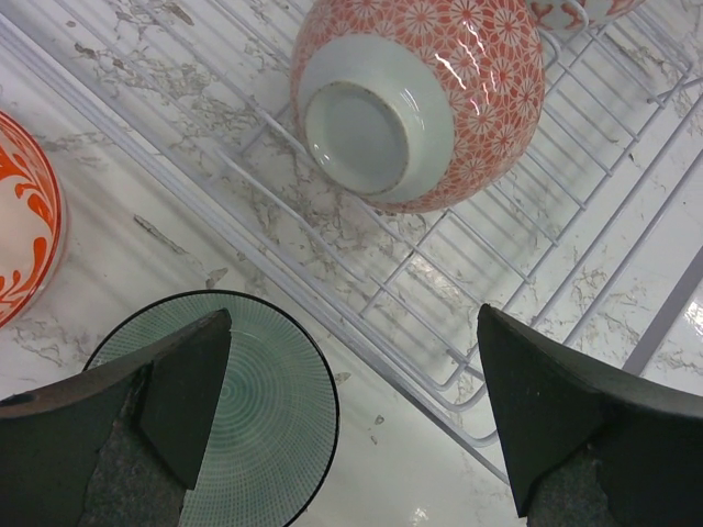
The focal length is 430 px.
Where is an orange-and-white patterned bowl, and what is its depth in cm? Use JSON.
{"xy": [419, 93], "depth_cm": 14.8}
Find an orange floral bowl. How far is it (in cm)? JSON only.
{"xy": [33, 211], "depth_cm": 21.8}
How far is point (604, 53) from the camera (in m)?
0.30
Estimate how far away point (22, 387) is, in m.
0.23
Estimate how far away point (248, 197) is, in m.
0.25
